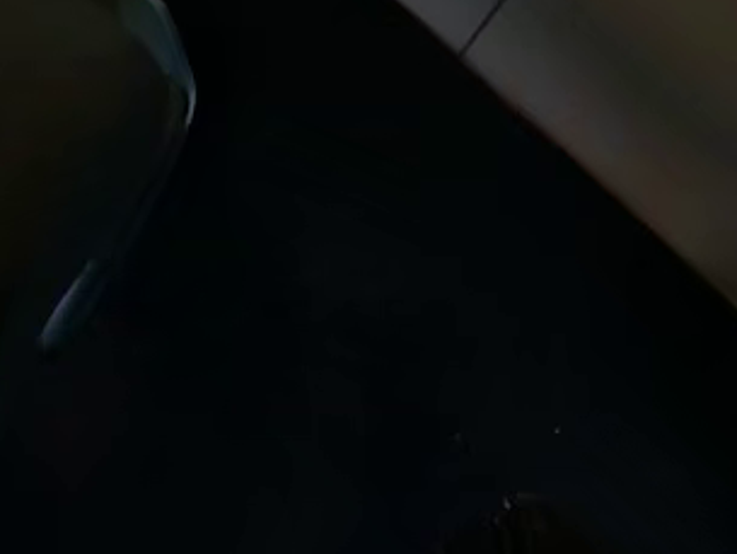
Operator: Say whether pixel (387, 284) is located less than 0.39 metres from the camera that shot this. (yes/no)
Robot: no
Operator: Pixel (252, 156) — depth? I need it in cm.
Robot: 62.9 centimetres.
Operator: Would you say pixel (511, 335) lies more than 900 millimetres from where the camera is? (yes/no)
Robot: no
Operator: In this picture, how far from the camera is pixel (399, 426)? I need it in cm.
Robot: Close to 68.0 centimetres.
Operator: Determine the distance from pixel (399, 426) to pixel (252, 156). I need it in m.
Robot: I get 0.211 metres.
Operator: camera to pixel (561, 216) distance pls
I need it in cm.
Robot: Roughly 67.1 centimetres from the viewpoint.
